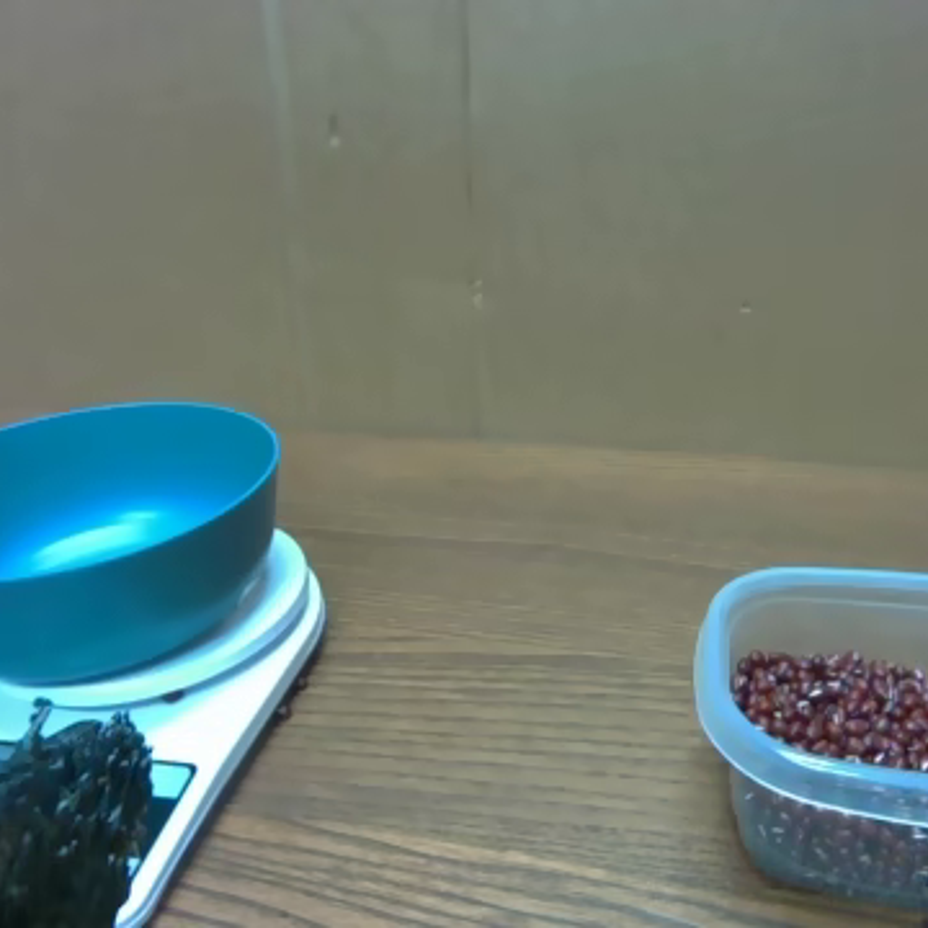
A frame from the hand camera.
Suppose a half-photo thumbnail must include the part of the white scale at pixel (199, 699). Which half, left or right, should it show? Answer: left
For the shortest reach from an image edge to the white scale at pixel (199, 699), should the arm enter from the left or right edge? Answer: left
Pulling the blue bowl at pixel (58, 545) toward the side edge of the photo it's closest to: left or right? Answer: left
